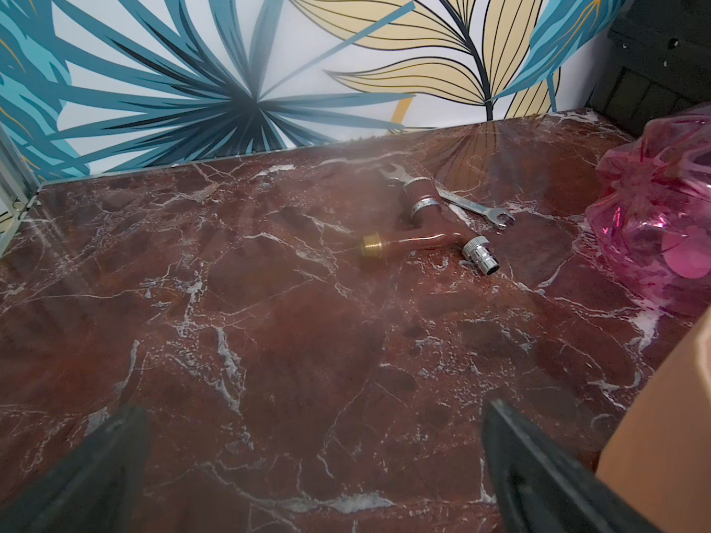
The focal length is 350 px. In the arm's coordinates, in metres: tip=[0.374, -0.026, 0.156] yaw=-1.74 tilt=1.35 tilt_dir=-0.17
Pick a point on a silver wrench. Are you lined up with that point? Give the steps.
Silver wrench: at (396, 174)
Where the gripper would land if lowered vertically: below the image
Gap right in the image ≈ 0.097 m
Gap up in the image ≈ 0.308 m
Image right, in the arm's axes = (cos(yaw), sin(yaw)) = (cos(-1.74), sin(-1.74)) = (-0.168, -0.986)
Image up, in the arm's axes = (-sin(yaw), cos(yaw)) = (0.986, -0.168)
Move = gap right × image right + gap up × image up = 0.097 × (-0.168, -0.986) + 0.308 × (0.986, -0.168) = (0.287, -0.147) m
Goal = tip + move = (0.374, -0.026) + (0.287, -0.147) = (0.661, -0.173) m
Length of the move = √(0.287² + (-0.147)²) = 0.322 m
Lined up (within 0.02 m)? 0.322 ≥ 0.02, so no
